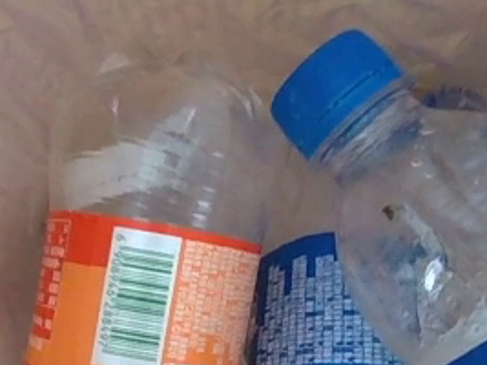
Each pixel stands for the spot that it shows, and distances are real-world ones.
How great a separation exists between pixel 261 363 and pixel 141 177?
60mm

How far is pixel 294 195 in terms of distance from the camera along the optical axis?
191mm

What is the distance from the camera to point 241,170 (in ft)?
0.598

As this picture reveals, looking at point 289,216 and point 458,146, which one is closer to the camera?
point 458,146

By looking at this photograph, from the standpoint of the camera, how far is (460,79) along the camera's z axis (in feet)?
0.622

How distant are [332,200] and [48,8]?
0.268ft

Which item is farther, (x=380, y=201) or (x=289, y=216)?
(x=289, y=216)

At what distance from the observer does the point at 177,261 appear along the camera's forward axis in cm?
16.7

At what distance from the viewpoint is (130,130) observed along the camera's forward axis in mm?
178

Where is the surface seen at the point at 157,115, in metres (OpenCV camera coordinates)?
(-0.021, -0.016, 0.179)

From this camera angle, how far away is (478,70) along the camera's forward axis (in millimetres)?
179

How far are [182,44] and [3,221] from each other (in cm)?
7.1

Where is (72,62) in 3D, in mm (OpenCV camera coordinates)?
(-46, -32, 195)

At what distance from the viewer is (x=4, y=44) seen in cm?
16.9

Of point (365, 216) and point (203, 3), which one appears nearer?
point (365, 216)

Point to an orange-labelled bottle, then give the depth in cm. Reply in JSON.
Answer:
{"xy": [143, 323], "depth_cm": 16.3}

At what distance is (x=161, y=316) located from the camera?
16.4 cm

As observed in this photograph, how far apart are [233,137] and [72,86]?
5.2 centimetres
